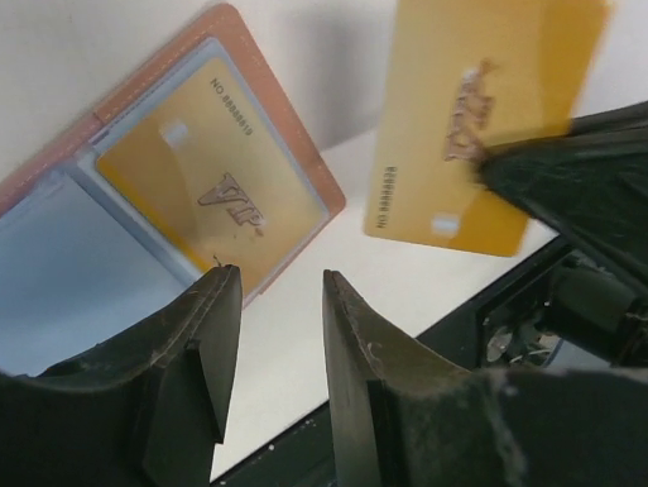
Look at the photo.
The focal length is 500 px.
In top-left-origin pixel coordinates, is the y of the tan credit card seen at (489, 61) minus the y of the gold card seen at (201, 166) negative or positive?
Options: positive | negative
negative
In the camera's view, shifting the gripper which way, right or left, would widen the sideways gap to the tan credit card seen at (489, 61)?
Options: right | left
left
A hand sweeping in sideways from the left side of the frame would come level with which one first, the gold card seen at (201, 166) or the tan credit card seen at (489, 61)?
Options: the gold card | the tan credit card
the gold card
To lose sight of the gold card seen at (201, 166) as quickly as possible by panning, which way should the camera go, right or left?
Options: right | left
right
